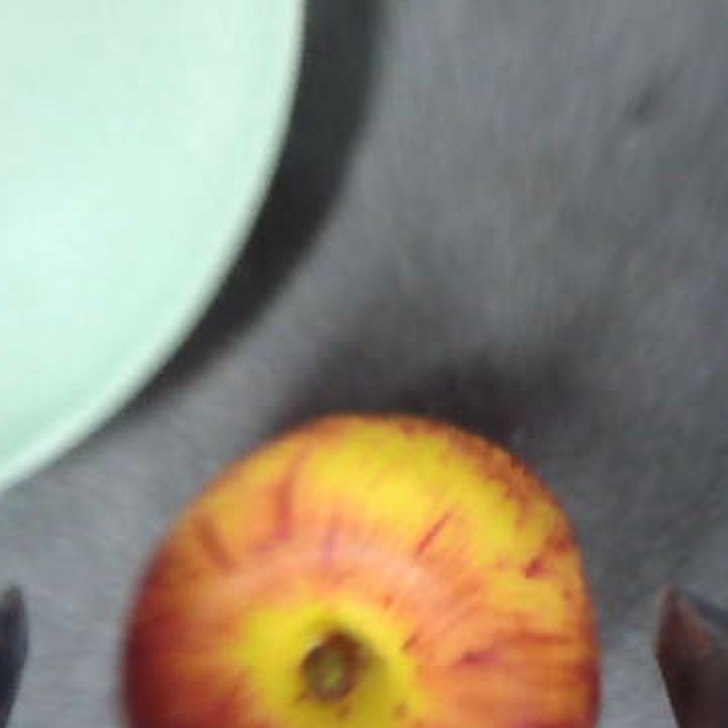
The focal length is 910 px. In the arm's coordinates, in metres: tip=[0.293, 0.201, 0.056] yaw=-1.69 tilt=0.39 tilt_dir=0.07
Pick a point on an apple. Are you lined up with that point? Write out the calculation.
Apple: pixel (362, 654)
Spot straight below the gripper: (346, 612)
Gap right in the picture ≈ 0.003 m
Gap up in the picture ≈ -0.003 m
Picture right, in the arm's axes = (cos(yaw), sin(yaw)) = (cos(-1.69), sin(-1.69)) = (-0.119, -0.993)
Picture up, in the arm's axes = (-sin(yaw), cos(yaw)) = (0.993, -0.119)
Move = gap right × picture right + gap up × picture up = 0.003 × (-0.119, -0.993) + (-0.003) × (0.993, -0.119) = (-0.003, -0.003) m
New position = tip + move = (0.293, 0.201) + (-0.003, -0.003) = (0.290, 0.198) m
Distance to move = √((-0.003)² + (-0.003)²) = 0.004 m
Lined up (within 0.02 m)? 0.004 < 0.02, so yes
